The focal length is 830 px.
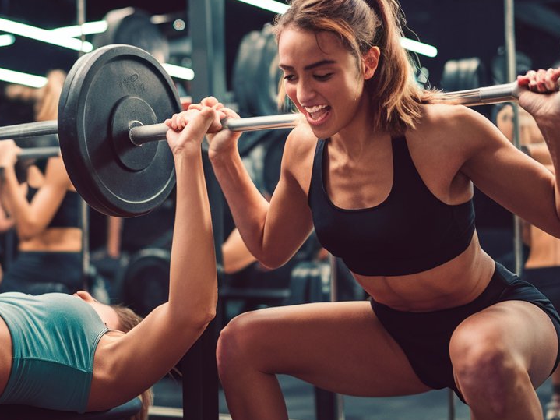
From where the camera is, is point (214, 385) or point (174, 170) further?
point (174, 170)

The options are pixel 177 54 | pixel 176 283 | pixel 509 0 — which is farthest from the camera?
pixel 177 54

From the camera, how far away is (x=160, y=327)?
1.67m

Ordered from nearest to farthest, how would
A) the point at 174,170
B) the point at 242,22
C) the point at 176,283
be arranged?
the point at 176,283 < the point at 174,170 < the point at 242,22

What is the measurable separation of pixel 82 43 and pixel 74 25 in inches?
24.7

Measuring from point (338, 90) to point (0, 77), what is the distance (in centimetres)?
328

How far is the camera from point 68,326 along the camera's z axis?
1.74m

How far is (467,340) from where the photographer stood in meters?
1.57

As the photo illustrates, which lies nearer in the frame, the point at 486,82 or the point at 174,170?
the point at 174,170

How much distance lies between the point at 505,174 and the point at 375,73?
13.1 inches

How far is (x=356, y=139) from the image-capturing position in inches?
70.0

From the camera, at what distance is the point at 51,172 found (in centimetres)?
403

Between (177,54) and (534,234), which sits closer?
(534,234)

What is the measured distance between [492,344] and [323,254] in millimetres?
2508

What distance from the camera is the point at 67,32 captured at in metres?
4.43

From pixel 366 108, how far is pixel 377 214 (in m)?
0.24

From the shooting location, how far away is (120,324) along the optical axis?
1996mm

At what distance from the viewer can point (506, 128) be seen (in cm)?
316

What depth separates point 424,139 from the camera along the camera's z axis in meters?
1.71

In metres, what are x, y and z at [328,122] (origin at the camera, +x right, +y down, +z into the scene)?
(0.10, -0.18, 1.70)

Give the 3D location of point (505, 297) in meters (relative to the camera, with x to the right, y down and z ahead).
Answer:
(0.46, 0.18, 1.76)

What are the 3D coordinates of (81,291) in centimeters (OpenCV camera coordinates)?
(-49, 20, 202)

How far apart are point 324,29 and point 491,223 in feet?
5.95
